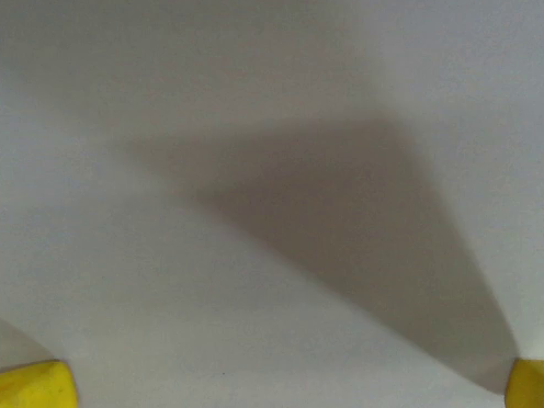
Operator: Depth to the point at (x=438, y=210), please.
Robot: Somewhere near 7.6cm.
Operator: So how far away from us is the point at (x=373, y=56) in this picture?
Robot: Roughly 6.7cm from the viewpoint.
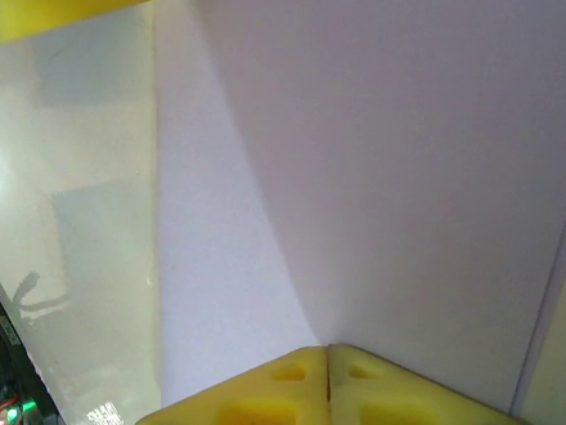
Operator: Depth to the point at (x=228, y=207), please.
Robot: Somewhere near 11.3cm.
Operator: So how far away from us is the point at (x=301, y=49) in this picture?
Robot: Roughly 8.2cm from the viewpoint.
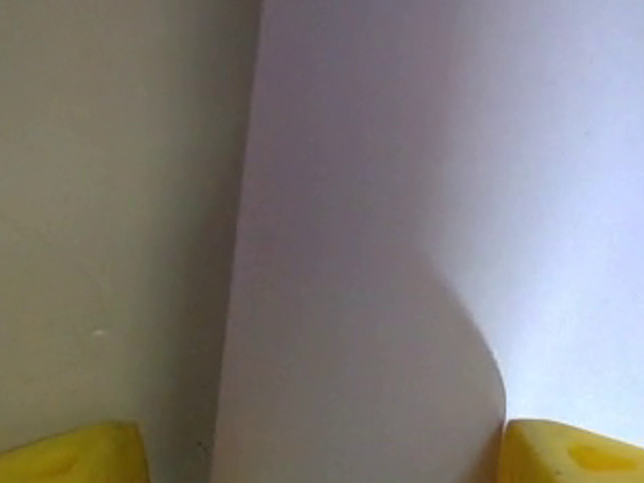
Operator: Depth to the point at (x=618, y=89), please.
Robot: Somewhere near 11.6cm.
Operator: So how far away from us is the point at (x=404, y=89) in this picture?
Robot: Roughly 9.8cm from the viewpoint.
